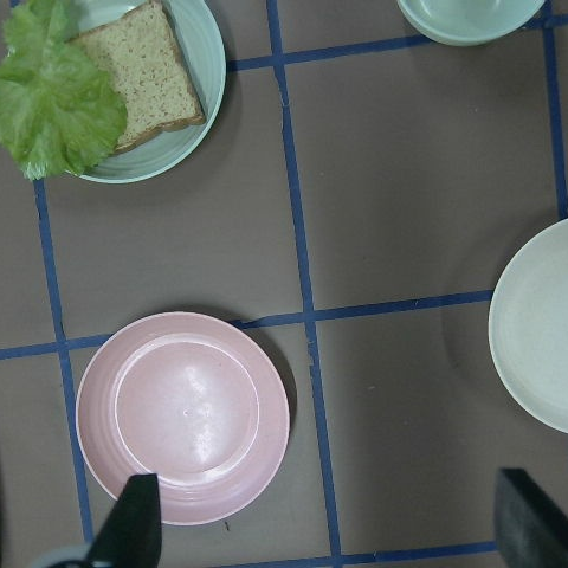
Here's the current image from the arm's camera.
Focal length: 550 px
1. Is the pink plate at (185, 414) less than 0.62 m away from the gripper tips or not? Write 1 for yes and 0 for no.
1
